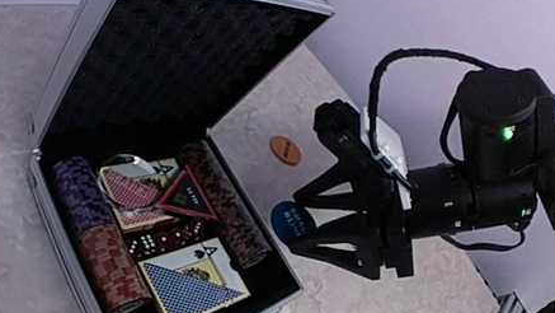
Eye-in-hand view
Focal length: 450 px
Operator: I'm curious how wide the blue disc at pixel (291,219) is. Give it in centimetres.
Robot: 3.3
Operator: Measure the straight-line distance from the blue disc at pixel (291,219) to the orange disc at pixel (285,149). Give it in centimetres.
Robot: 25.1
